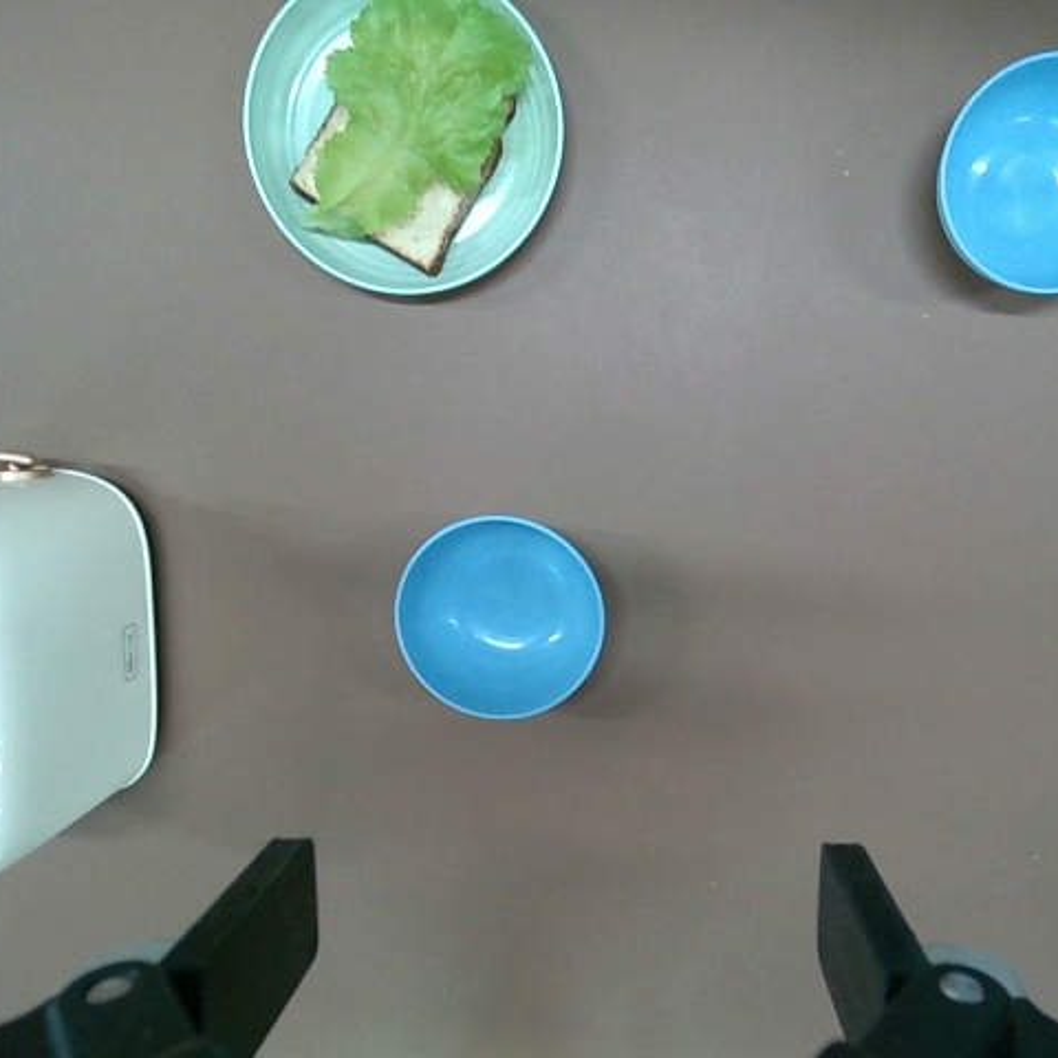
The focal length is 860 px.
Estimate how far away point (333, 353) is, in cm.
56.9
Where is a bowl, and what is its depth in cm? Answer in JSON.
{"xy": [1056, 153], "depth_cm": 52.3}
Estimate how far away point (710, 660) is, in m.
0.599
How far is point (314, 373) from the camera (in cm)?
57.2
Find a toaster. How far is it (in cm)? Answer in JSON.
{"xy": [34, 594], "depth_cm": 48.2}
